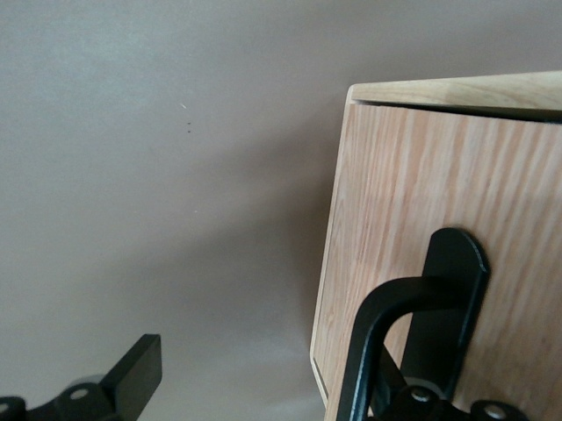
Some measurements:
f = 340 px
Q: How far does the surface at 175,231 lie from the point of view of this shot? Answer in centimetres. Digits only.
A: 35.0
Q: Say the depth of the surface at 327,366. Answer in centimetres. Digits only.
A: 36.4
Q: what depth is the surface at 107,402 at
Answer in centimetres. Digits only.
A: 9.9
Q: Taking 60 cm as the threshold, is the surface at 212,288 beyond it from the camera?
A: No.
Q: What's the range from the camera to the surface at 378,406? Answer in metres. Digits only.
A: 0.118
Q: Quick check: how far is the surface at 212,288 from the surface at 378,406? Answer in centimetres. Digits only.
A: 28.6
